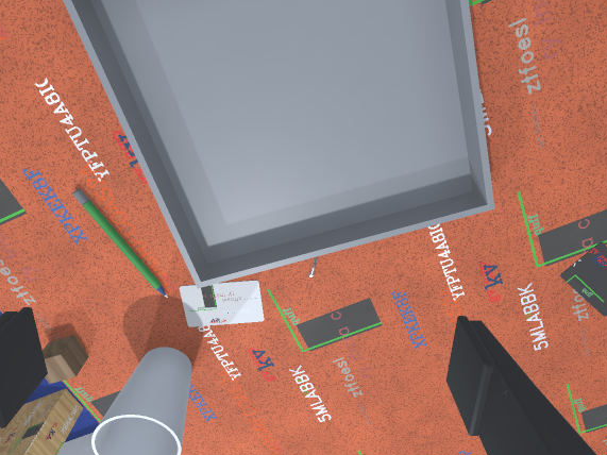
- Compute the depth of the pen at (118, 240) in camera coordinates. Measure in millimetres.
- Around 440mm.
- Depth to the tray at (290, 102), please. Measure in millimetres.
- That's 391mm.
- I need to know if the block at (64, 358) is closer than 1200mm to the camera.
- yes
